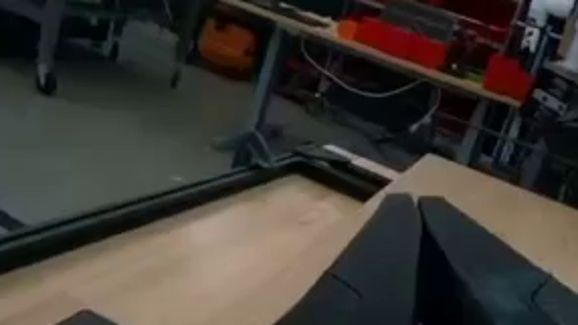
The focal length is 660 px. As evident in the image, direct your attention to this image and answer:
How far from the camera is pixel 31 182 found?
2.226 meters

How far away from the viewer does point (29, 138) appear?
2547 millimetres

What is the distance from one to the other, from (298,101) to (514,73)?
123.5 cm

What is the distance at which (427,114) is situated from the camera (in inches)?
110.83

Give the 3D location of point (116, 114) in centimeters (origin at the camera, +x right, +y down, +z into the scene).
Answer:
(-75.6, -22.0, 300.7)

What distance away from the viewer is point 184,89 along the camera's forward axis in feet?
11.711

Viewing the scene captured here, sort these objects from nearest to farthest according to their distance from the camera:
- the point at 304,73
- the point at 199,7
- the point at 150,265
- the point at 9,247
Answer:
the point at 9,247 → the point at 150,265 → the point at 304,73 → the point at 199,7

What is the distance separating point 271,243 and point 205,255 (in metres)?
0.072

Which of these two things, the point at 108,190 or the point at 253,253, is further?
the point at 108,190

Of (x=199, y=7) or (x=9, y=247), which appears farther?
(x=199, y=7)

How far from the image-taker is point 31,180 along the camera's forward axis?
224.1 centimetres

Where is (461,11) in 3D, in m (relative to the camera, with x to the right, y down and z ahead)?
(0.826, -0.723, 3.013)

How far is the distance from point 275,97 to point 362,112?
565 mm

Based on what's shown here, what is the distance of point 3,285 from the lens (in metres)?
0.440

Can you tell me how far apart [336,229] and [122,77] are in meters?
3.087

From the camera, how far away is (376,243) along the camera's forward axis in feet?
0.280

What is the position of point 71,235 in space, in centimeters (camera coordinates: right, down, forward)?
(-15.8, 5.3, 50.8)

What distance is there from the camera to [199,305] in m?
0.473

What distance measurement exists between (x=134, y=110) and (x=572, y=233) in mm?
2884

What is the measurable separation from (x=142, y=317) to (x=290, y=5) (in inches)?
121.78

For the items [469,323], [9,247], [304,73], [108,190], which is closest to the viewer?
[469,323]

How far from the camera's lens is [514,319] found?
0.065m

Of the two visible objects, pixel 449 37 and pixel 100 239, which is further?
pixel 449 37
